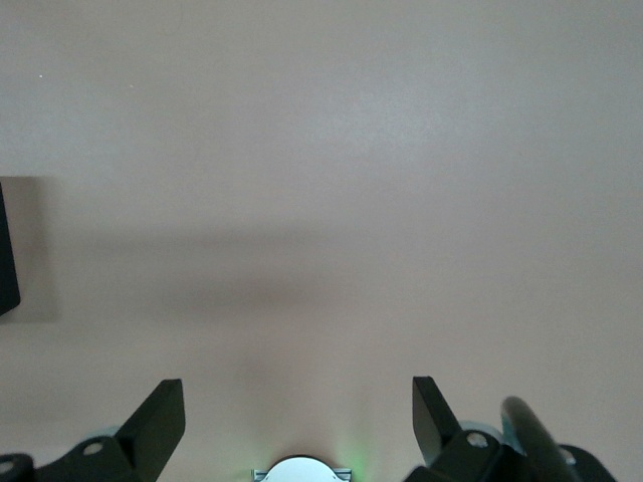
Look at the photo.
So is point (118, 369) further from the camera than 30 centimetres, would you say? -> Yes
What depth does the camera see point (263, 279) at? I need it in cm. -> Roughly 66.2 centimetres
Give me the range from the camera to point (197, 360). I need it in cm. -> Roughly 69.4 centimetres
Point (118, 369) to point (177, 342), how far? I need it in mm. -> Roughly 125 millimetres
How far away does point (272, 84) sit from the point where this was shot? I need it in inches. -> Roughly 23.6 inches
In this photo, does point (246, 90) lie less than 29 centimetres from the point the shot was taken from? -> No
